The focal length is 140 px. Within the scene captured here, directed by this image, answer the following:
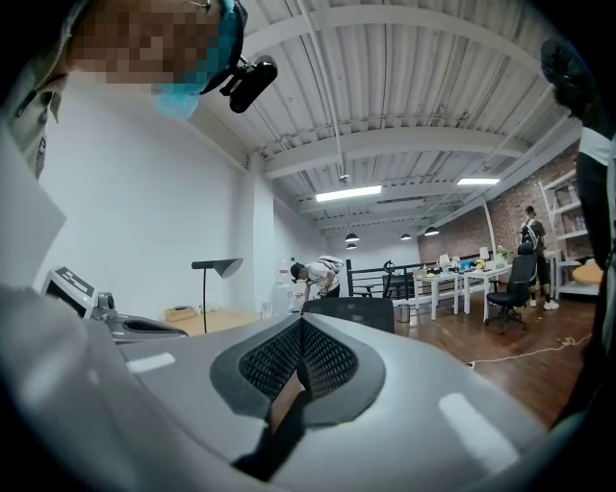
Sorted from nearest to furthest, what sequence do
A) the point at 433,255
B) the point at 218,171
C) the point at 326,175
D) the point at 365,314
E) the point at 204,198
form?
the point at 365,314
the point at 204,198
the point at 218,171
the point at 326,175
the point at 433,255

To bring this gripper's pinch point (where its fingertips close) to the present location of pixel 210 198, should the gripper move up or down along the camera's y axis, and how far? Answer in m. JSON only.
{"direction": "up", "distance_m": 0.556}

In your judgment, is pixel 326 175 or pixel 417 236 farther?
pixel 417 236

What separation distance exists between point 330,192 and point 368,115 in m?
1.319

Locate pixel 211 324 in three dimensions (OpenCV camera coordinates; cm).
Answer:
(-70.9, 60.9, 88.8)

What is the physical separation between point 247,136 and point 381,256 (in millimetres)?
4596

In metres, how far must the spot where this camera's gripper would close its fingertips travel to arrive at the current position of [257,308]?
1.820

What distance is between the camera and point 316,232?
5.029 metres

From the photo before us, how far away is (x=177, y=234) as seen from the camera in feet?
3.474

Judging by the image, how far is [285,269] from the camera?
2486 millimetres

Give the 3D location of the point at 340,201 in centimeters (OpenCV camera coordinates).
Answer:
(87.7, -108.2, 365.9)

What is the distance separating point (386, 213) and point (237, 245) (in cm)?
438.3

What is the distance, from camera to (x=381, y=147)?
1625 millimetres

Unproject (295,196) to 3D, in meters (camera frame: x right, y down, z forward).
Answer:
(-0.273, -1.200, 3.662)

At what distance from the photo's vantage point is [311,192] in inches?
137.86

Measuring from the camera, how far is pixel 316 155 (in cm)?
188.4

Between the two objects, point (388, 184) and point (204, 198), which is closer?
point (204, 198)

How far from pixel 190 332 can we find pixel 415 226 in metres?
5.659

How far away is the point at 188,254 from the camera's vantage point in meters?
1.151

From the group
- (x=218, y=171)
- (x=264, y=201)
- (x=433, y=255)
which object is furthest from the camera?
(x=433, y=255)

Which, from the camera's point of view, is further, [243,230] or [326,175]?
[326,175]

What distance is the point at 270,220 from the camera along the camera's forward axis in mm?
2223

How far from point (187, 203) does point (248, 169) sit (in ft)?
3.641

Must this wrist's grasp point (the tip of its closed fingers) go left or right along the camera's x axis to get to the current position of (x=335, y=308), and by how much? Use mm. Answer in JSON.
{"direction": "right", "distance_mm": 163}

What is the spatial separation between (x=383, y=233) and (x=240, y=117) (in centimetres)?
468.6

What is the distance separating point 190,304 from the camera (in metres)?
1.080

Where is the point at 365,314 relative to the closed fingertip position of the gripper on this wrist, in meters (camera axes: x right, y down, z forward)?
(0.304, 0.312, 0.558)
